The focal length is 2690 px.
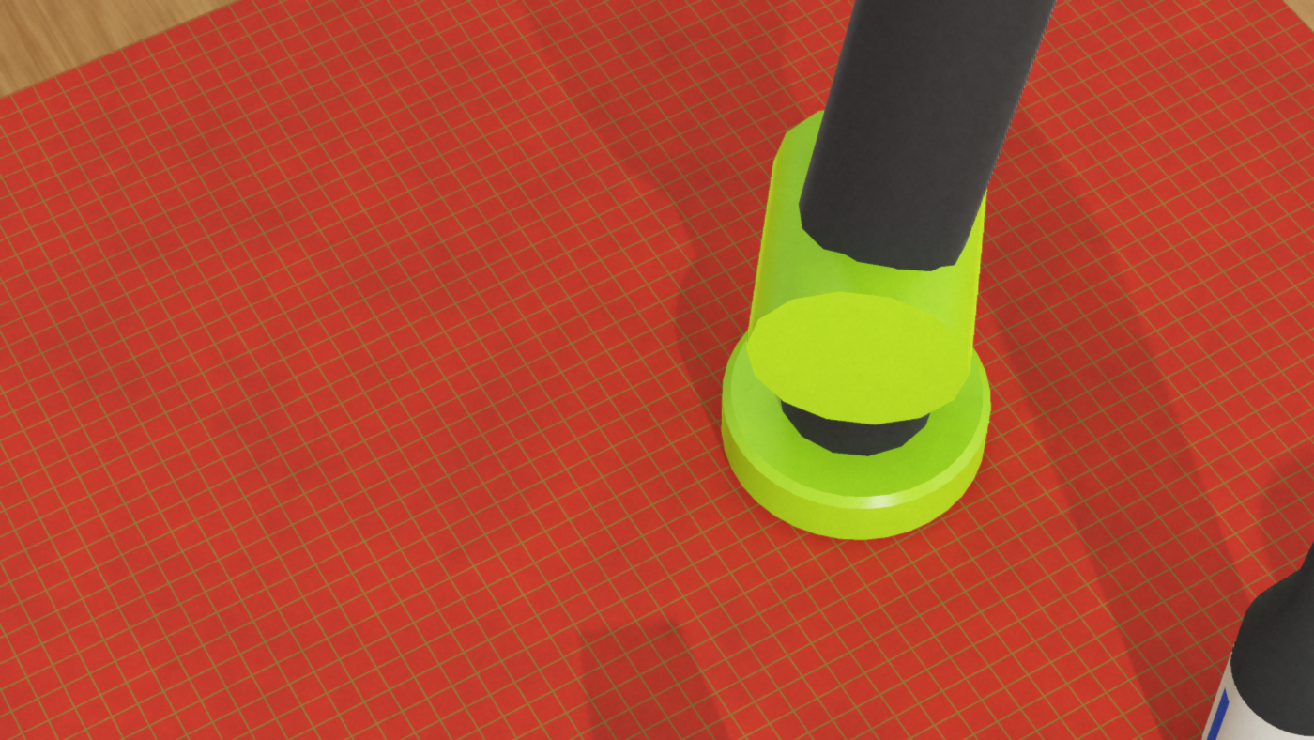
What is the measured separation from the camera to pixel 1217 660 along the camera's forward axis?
48.41 inches

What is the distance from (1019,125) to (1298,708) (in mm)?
443

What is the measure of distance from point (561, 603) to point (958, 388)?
21.7 centimetres

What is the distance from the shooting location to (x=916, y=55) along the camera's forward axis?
102.8 centimetres

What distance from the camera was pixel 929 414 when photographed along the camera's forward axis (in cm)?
126.5

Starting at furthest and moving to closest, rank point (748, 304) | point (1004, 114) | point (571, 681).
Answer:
point (748, 304) → point (571, 681) → point (1004, 114)

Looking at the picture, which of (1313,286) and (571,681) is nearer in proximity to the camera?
(571,681)

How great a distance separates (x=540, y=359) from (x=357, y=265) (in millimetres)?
111

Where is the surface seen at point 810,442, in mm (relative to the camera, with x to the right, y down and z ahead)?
(72, 34, 1258)

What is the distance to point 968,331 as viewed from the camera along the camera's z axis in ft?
3.795

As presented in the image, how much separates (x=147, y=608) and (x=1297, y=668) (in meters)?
0.525

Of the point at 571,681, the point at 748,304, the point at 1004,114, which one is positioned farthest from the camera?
the point at 748,304

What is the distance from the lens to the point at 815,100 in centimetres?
142.5

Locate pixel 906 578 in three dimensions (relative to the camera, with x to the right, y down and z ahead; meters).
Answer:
(0.116, 0.098, 1.255)

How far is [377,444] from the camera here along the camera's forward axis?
4.266ft

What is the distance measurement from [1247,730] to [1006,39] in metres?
0.304

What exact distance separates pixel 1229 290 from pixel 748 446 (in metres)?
0.273

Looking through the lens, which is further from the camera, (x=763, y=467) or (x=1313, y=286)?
(x=1313, y=286)

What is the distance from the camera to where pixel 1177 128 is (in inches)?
55.61

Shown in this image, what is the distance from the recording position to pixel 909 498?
48.95 inches

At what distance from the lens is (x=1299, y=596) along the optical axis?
40.94 inches

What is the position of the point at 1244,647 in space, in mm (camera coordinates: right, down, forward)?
(235, 111, 1075)

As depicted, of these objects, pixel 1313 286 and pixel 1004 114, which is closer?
pixel 1004 114
